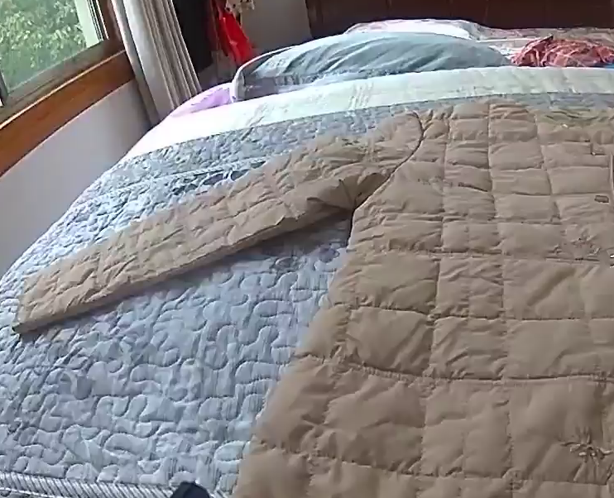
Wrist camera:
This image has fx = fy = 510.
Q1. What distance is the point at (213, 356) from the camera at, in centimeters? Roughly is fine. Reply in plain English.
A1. In this image, the depth of the point at (213, 356) is roughly 38 cm.

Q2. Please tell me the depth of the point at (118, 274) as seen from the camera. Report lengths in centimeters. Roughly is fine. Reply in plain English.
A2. The point at (118, 274) lies at roughly 52 cm from the camera.

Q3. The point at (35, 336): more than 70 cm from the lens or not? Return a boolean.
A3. False

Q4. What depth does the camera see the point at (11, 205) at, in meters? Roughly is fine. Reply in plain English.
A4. The point at (11, 205) sits 1.48 m from the camera.

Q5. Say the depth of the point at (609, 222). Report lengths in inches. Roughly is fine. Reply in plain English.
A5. The z-distance from the camera to the point at (609, 222) is 15 in.

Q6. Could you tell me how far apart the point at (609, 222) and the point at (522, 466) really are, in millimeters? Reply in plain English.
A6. The actual distance between the point at (609, 222) and the point at (522, 466) is close to 250 mm.

